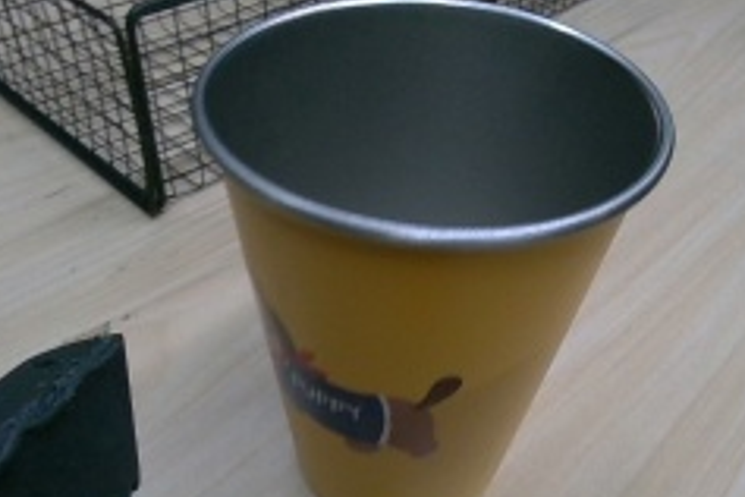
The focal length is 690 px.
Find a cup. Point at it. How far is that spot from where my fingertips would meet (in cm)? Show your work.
Where the fingertips would meet: at (451, 360), depth ≈ 11.4 cm
Cup: at (435, 136), depth ≈ 17.2 cm
Ahead = object depth - fingertip depth = 17.2 - 11.4 = 5.8 cm
Right of the fingertips ≈ 0.1 cm
Down from the fingertips ≈ -5.2 cm
Distance = sqrt(ahead^2 + right^2 + down^2) = sqrt(5.8^2 + 0.1^2 + (-5.2)^2) = 7.8 cm
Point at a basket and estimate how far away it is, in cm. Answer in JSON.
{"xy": [99, 17], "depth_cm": 21.9}
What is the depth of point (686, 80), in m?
0.377
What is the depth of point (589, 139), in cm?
14.7
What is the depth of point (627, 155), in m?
0.132
